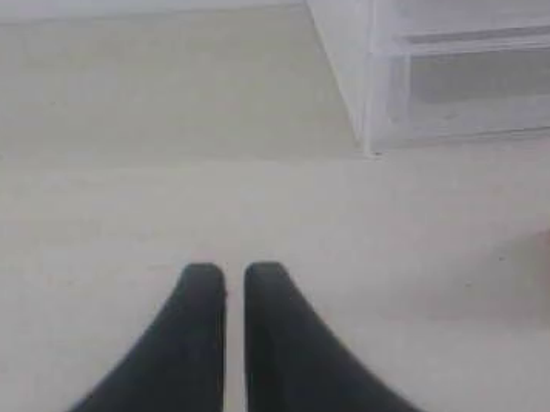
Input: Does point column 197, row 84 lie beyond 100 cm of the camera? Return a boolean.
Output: False
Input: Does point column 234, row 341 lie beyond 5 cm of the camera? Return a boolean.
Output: True
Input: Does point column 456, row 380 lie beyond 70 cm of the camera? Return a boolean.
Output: False
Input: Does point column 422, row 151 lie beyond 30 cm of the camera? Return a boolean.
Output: True
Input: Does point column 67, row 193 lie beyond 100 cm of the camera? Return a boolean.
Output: False
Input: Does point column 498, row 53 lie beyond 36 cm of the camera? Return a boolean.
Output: True
